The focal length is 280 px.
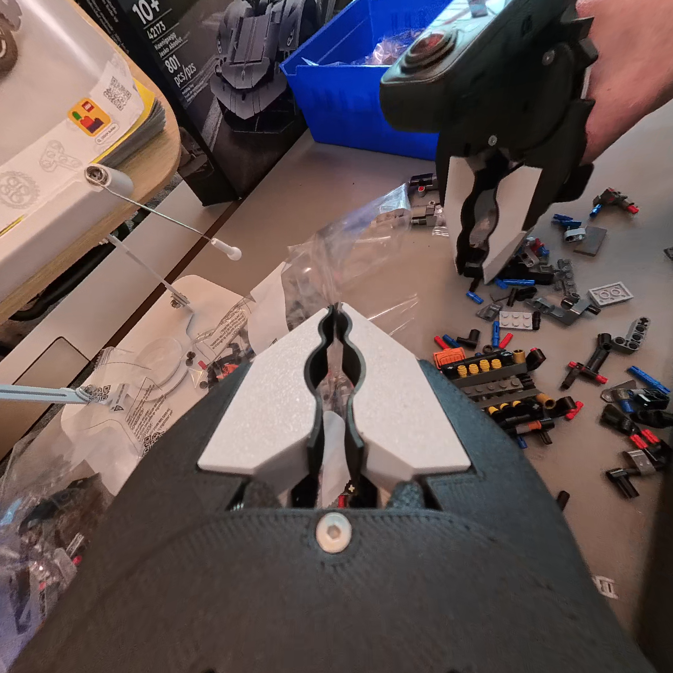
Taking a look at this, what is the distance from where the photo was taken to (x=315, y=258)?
0.636 feet

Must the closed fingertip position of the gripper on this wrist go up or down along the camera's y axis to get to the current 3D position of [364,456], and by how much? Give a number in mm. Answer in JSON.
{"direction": "down", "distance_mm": 45}

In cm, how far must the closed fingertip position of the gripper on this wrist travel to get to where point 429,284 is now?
16.5

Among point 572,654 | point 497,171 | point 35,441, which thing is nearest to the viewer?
point 572,654

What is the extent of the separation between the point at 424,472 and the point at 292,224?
374 millimetres

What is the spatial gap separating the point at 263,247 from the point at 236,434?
13.47 inches

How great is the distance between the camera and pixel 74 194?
0.161 metres

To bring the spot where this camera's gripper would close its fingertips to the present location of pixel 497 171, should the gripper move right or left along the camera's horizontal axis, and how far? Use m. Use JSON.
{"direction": "right", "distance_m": 0.124}

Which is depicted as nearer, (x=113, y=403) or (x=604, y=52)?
(x=604, y=52)

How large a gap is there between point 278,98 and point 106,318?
1.329 ft

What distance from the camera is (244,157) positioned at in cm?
41.7

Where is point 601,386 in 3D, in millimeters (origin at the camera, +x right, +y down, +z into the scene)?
(193, 36, 206)

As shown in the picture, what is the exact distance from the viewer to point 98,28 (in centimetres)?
18.0

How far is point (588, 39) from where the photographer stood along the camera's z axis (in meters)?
0.138

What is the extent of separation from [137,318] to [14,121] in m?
0.251

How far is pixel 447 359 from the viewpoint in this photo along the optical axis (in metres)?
0.236

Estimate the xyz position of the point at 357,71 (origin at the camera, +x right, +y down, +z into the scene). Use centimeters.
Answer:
(2.4, -30.0, 31.9)

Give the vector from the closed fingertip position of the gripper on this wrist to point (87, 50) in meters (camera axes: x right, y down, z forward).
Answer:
(-0.142, -0.148, 0.010)

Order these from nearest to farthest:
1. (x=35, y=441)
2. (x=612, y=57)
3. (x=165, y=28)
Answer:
(x=612, y=57) < (x=165, y=28) < (x=35, y=441)

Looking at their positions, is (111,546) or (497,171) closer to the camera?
(111,546)

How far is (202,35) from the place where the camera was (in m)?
0.319

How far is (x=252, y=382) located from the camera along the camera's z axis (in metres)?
0.086

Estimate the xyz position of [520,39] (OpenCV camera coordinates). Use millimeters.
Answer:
(82, -132, 125)

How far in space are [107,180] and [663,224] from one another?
0.434m

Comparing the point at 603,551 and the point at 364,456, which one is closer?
the point at 364,456

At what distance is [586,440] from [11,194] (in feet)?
1.264

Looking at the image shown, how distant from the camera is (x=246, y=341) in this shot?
278 millimetres
